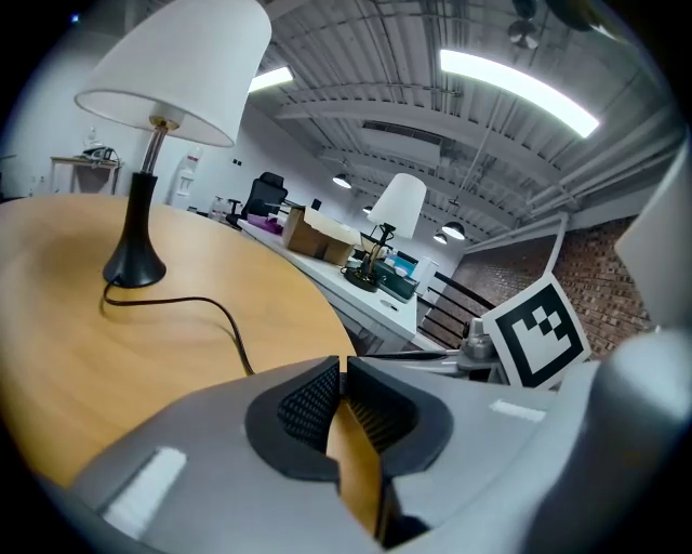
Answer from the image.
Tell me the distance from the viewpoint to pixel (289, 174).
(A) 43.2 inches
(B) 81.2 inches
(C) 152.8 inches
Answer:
(C) 152.8 inches
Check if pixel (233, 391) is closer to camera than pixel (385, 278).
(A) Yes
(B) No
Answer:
(A) Yes
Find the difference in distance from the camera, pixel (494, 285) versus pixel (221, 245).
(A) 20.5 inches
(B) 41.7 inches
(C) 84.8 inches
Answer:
(C) 84.8 inches
